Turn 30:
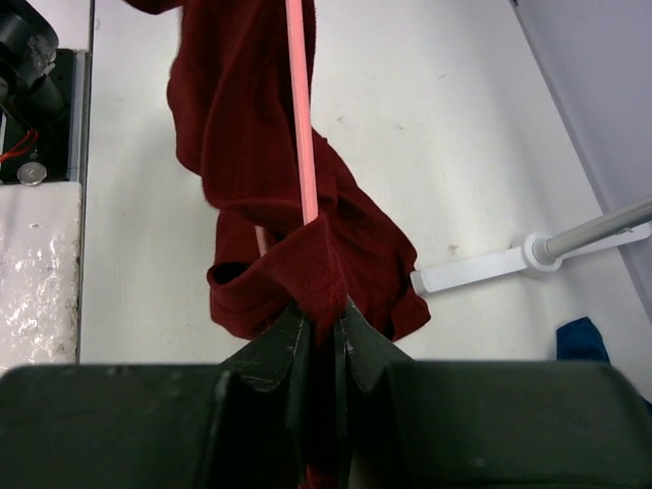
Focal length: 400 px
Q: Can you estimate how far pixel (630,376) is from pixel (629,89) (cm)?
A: around 40 cm
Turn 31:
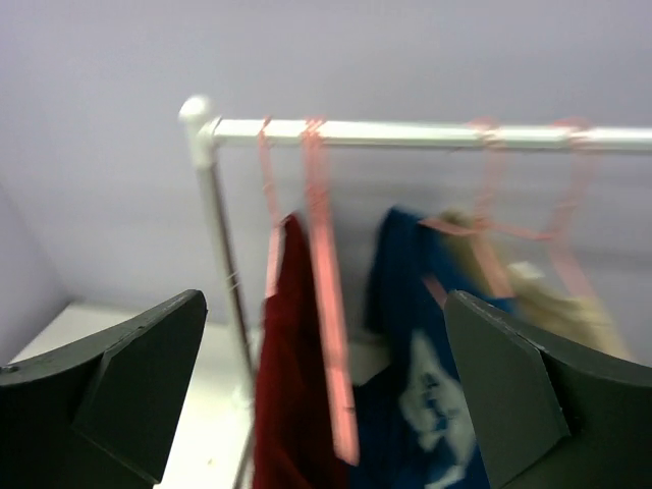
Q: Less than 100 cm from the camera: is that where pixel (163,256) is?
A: yep
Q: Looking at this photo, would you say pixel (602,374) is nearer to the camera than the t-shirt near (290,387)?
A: yep
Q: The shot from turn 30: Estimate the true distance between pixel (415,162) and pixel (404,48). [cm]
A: around 22 cm
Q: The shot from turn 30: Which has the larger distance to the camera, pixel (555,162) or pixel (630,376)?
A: pixel (555,162)
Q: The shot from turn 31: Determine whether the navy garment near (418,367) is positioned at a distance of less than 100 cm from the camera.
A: yep
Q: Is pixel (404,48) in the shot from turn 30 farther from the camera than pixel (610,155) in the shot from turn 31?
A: yep
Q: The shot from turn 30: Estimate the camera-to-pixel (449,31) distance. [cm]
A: around 68 cm
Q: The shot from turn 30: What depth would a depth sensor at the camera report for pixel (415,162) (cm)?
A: around 56 cm
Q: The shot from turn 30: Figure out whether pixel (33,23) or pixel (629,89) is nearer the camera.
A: pixel (33,23)
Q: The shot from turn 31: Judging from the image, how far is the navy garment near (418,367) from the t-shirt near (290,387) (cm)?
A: around 29 cm
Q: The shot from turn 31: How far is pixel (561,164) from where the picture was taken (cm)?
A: around 51 cm
